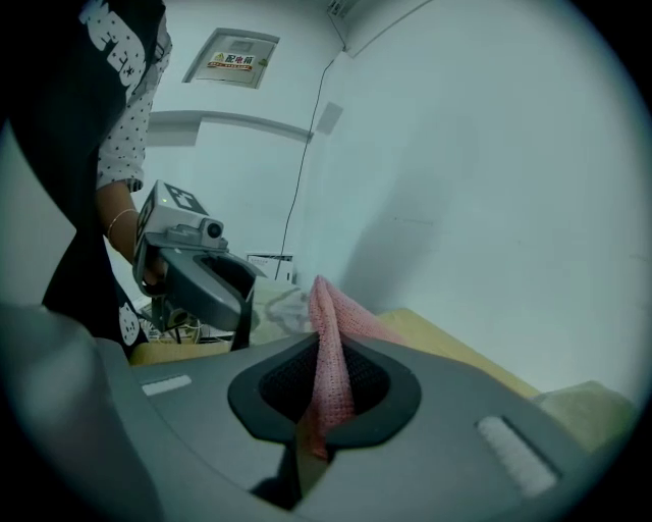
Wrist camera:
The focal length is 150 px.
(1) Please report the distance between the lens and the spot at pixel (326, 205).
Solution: 0.82 m
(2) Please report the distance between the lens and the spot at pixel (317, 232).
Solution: 0.89 m
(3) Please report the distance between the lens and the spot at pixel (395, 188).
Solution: 0.45 m
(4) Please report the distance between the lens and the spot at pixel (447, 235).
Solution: 0.32 m
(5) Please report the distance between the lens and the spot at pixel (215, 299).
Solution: 0.08 m
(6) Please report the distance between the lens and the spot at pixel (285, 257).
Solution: 1.01 m
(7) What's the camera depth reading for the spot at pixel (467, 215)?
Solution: 0.27 m
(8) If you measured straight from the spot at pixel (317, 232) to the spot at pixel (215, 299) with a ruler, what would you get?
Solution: 0.83 m
